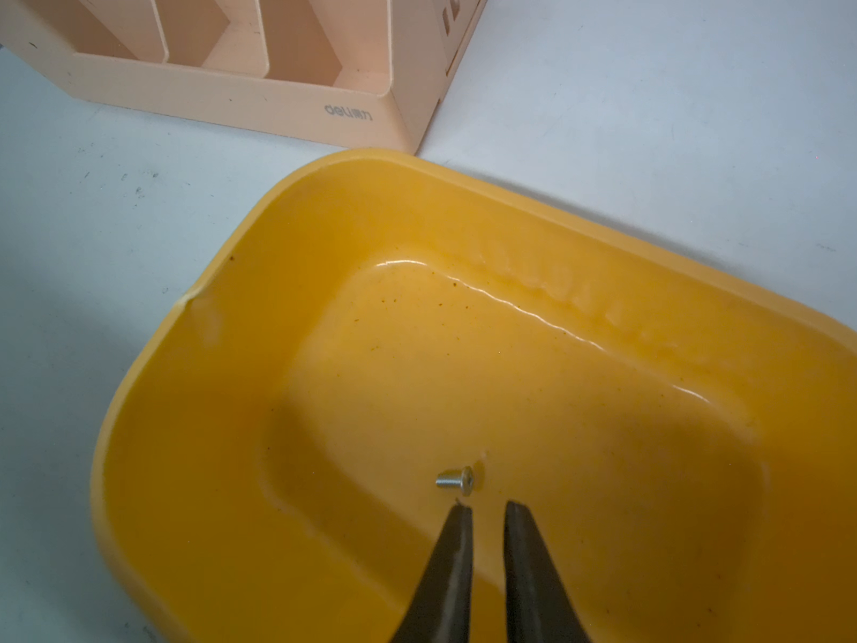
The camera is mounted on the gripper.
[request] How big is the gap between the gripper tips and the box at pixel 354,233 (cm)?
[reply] Approx. 14.9 cm.
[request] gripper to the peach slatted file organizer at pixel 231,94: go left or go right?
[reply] Left.
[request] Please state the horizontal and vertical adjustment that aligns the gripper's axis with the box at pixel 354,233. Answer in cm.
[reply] Left: 6.8 cm; up: 4.1 cm.
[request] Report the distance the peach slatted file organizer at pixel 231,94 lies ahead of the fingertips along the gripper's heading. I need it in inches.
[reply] Approx. 7.8 in.
